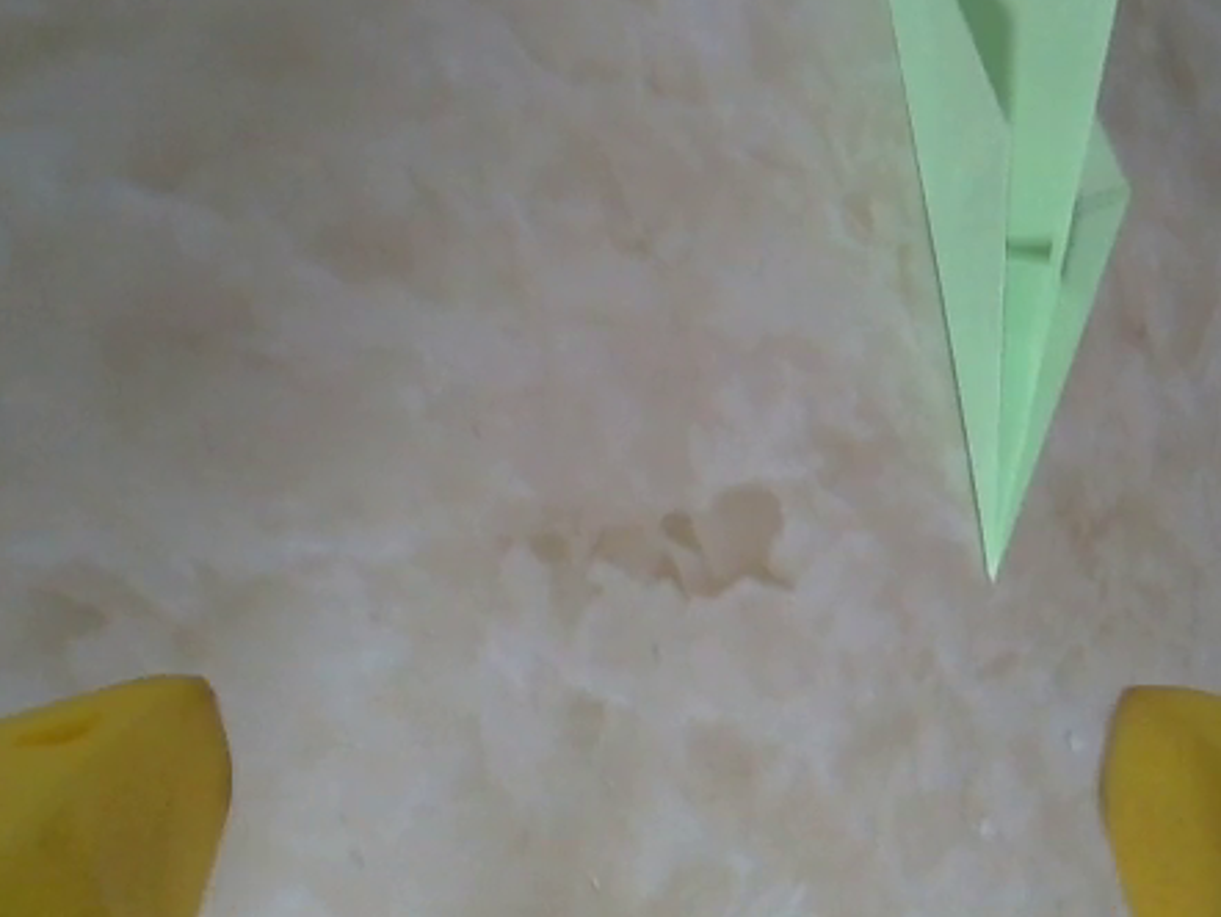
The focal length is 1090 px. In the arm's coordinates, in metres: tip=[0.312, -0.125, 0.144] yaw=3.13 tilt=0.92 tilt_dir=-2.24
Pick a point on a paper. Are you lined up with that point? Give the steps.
Paper: pixel (1001, 1)
Going straight down, the gripper lands at: (198, 657)
Gap right in the picture ~ 0.200 m
Gap up in the picture ~ 0.183 m
Picture right, in the arm's axes = (cos(yaw), sin(yaw)) = (cos(3.13), sin(3.13)) = (-1.000, 0.012)
Picture up, in the arm's axes = (-sin(yaw), cos(yaw)) = (-0.012, -1.000)
Move = gap right * picture right + gap up * picture up = 0.200 * (-1.000, 0.012) + 0.183 * (-0.012, -1.000) = (-0.202, -0.181) m
Goal = tip + move = (0.312, -0.125) + (-0.202, -0.181) = (0.110, -0.306) m
Distance to move = sqrt((-0.202)**2 + (-0.181)**2) = 0.271 m
Lined up (within 0.02 m)? 0.271 >= 0.02, so no
